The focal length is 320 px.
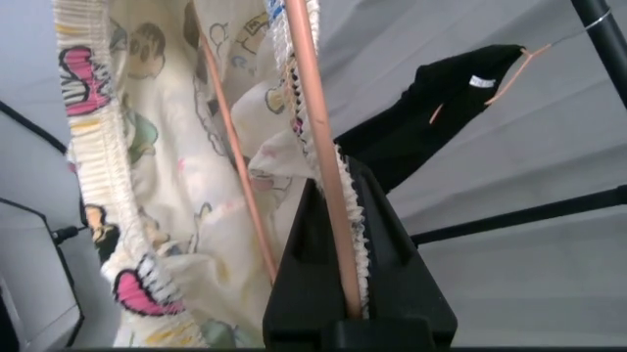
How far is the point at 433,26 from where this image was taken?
1.162 meters

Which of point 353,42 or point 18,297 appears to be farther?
point 353,42

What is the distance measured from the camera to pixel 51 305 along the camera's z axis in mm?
636

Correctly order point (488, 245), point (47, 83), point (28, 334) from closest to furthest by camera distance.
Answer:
point (28, 334) → point (47, 83) → point (488, 245)

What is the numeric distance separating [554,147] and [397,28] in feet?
2.381

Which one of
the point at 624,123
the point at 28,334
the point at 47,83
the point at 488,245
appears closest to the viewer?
the point at 28,334

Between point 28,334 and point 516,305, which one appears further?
point 516,305

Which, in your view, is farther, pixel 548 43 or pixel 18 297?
pixel 548 43

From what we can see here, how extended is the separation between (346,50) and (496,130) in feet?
2.426

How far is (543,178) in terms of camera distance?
3.192 feet

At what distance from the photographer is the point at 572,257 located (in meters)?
0.961

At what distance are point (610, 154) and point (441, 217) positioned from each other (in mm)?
572

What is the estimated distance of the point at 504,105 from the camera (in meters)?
1.038

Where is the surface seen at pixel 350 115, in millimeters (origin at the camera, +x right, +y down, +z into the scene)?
(188, -293, 1541)

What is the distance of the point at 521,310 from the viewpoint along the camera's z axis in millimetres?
1099

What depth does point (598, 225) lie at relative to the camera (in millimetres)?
896

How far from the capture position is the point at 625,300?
89.3 cm

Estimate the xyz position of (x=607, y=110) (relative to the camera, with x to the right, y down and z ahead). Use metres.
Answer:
(0.783, -0.175, 0.823)

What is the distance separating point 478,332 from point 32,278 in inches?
56.08

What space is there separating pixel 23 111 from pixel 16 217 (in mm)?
448

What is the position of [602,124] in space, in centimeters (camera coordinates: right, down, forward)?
(78.2, -13.8, 83.6)

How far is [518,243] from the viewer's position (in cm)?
106.1

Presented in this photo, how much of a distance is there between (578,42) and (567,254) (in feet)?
2.050
